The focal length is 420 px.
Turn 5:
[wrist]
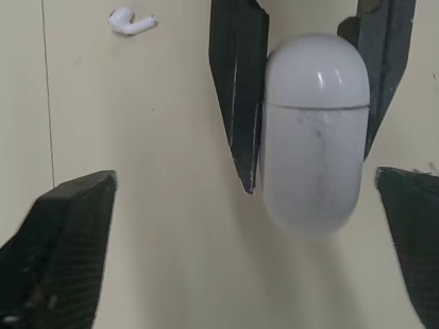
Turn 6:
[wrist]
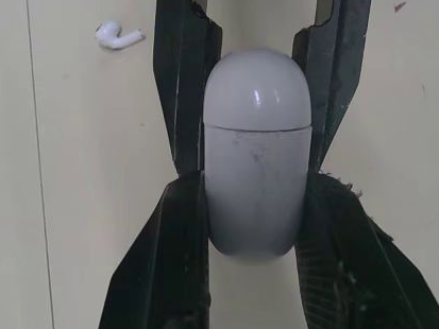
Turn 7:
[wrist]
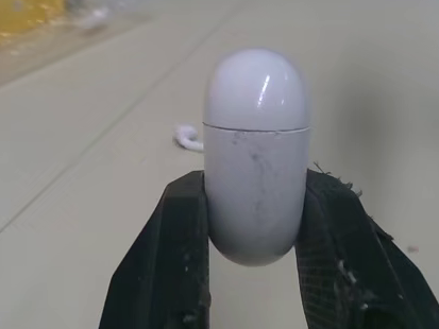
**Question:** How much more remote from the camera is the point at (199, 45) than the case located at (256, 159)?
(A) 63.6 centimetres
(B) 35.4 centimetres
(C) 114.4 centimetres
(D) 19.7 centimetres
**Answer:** (B)

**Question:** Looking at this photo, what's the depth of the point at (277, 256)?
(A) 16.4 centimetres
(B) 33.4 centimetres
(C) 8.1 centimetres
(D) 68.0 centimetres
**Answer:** (C)

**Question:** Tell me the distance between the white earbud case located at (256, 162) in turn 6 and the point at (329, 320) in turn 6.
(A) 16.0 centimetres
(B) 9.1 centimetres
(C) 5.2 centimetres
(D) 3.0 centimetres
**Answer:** (D)

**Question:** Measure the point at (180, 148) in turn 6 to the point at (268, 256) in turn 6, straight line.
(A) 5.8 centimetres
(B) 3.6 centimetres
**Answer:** (B)

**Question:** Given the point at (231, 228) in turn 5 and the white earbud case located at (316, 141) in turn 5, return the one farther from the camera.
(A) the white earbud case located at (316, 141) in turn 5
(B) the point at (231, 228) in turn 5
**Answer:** (B)

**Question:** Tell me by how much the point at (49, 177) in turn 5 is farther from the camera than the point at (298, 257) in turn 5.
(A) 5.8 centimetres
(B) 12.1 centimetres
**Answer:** (A)

